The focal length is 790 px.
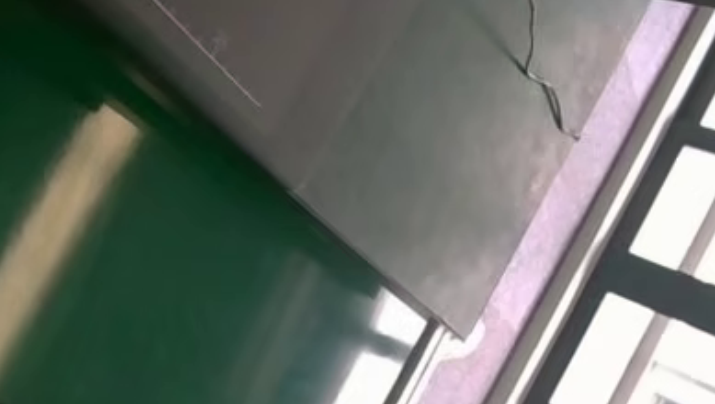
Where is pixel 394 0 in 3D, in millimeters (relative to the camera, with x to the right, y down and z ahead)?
(19, -105, 432)

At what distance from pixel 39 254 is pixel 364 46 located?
0.201m

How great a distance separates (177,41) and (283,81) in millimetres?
67

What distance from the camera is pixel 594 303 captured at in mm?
2441

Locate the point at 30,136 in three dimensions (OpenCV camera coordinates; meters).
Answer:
(-0.158, -0.031, 0.385)

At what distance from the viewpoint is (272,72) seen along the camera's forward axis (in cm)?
38.0

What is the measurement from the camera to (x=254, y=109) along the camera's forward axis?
37.7 cm

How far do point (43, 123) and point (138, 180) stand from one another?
0.067m

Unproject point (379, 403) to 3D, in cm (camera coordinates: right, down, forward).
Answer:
(2.0, 18.6, 71.8)

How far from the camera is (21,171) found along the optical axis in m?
0.387

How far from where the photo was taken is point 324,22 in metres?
0.396

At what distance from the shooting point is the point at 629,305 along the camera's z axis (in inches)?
94.96

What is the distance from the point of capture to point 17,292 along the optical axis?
40.4 centimetres

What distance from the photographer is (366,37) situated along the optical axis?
1.391ft

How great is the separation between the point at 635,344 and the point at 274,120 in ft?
7.250

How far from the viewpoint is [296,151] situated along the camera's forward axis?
1.339 ft
